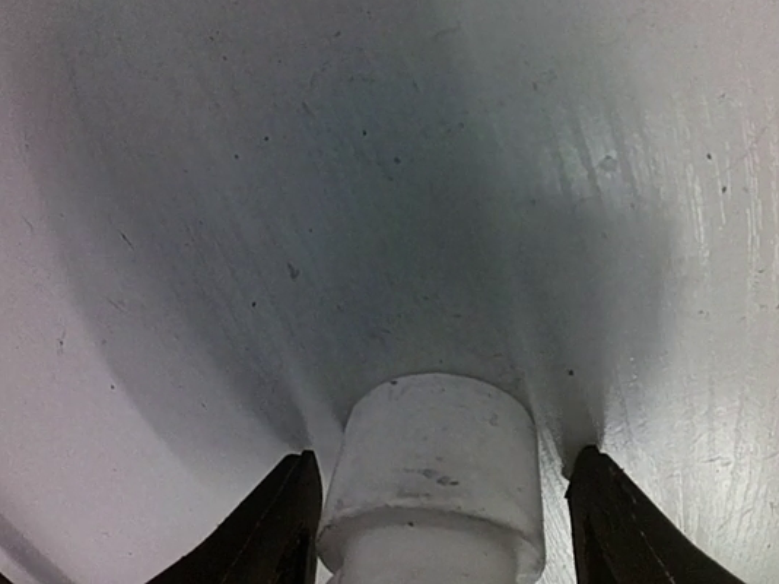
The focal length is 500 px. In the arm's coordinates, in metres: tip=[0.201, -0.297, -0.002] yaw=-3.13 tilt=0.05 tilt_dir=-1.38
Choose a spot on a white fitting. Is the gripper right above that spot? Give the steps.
White fitting: at (432, 502)
Where the gripper would land: (453, 464)
Error right in the picture ≈ -0.003 m
Error up in the picture ≈ 0.022 m, after correcting for the viewing angle (in raw pixels, the point is below the landing spot)
Picture right, in the arm's axes = (cos(yaw), sin(yaw)) = (cos(-3.13), sin(-3.13)) = (-1.000, -0.012)
Picture up, in the arm's axes = (-sin(yaw), cos(yaw)) = (0.012, -1.000)
Move = error right × picture right + error up × picture up = -0.003 × (-1.000, -0.012) + 0.022 × (0.012, -1.000) = (0.003, -0.022) m
New position = tip + move = (0.201, -0.297) + (0.003, -0.022) = (0.204, -0.319) m
Distance to move = √(0.003² + (-0.022)²) = 0.022 m
Lined up (within 0.02 m)? 0.022 ≥ 0.02, so no
